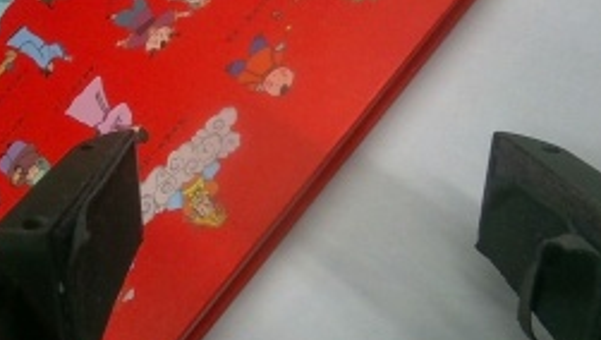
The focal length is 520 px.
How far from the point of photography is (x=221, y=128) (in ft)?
0.470

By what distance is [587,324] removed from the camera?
0.073 metres

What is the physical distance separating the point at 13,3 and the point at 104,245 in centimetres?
16.6

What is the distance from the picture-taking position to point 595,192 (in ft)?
0.242

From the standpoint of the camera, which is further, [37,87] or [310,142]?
[37,87]

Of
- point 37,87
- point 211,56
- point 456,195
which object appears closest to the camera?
point 456,195

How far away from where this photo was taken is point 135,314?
0.133m

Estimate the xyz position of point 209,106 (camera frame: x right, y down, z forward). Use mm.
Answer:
(-26, -18, 147)

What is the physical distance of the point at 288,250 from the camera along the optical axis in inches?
5.36

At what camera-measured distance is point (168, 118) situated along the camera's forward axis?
151 millimetres

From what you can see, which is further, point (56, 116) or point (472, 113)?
point (56, 116)

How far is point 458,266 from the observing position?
0.121m

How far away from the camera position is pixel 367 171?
13.6 centimetres

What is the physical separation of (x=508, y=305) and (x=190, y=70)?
10.4 cm

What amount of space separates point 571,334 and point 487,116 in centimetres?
6.5

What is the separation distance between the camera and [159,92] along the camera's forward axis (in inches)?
6.12

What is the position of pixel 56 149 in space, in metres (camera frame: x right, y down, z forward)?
(-0.078, -0.006, 0.161)

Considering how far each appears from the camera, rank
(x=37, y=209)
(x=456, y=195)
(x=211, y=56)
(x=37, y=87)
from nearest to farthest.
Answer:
(x=37, y=209) < (x=456, y=195) < (x=211, y=56) < (x=37, y=87)

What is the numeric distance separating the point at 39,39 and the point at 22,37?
0.033 ft

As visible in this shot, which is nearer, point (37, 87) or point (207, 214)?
point (207, 214)

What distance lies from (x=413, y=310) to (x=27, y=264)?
8.5 cm

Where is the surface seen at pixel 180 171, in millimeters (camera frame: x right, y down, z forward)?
(-33, 0, 143)

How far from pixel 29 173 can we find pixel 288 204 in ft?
0.294
